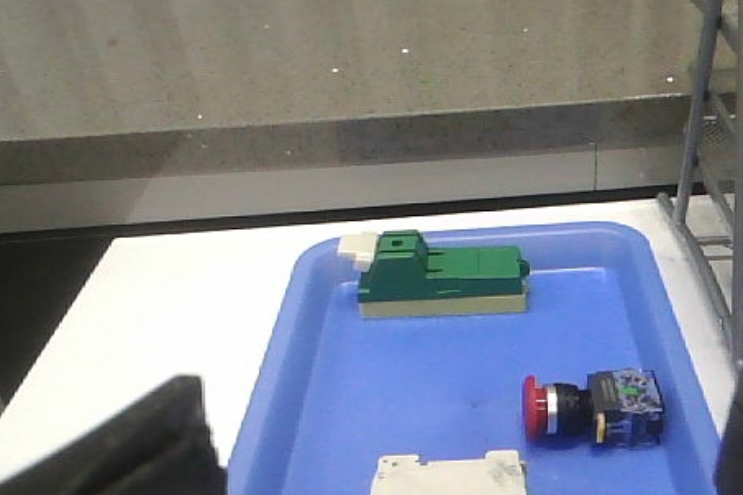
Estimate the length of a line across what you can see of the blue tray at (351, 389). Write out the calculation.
Actual span ≈ 25.6 cm
Edges: (236, 442), (710, 419)
Span in the image = √((710 − 236)² + (442 − 419)²) = 475 px
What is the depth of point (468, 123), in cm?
65.3
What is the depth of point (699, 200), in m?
0.672
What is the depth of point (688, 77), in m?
0.670
